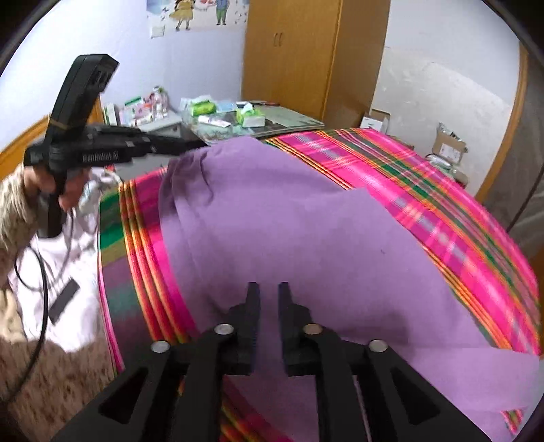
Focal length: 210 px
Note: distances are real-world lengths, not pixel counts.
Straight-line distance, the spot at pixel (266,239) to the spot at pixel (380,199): 21 cm.
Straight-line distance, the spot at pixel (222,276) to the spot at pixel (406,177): 40 cm.
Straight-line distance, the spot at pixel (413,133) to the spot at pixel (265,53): 112 cm.
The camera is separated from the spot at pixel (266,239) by 19 cm.
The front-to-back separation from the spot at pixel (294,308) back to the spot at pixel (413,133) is 96 cm.
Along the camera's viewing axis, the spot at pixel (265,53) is 101 cm out.
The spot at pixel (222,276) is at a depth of 17 cm.
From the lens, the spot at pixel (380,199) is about 29 cm away.
